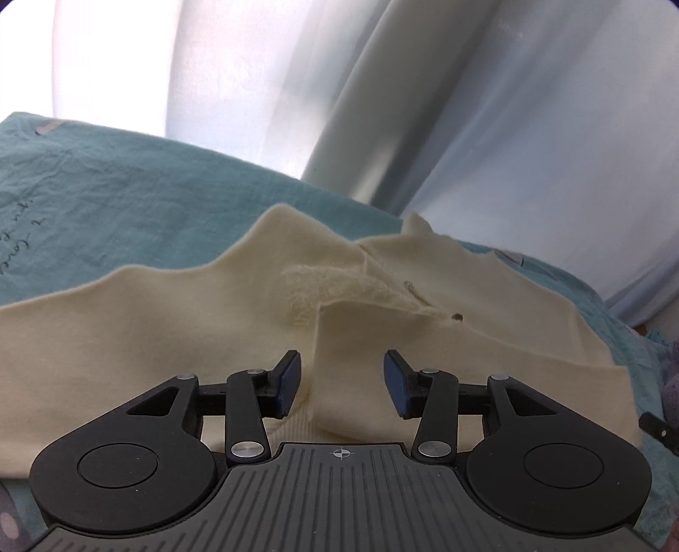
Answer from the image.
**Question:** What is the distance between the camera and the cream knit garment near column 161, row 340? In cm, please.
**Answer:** 15.0 cm

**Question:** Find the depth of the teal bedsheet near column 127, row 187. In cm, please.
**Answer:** 22.0 cm

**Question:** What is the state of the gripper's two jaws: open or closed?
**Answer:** Open

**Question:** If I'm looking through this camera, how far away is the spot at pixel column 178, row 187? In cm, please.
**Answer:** 23.8 cm

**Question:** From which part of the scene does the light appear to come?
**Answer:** From behind the curtain in the background

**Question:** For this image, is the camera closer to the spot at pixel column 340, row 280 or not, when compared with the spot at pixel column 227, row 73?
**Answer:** yes

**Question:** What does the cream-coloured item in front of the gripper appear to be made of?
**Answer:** It appears to be made of soft fabric.

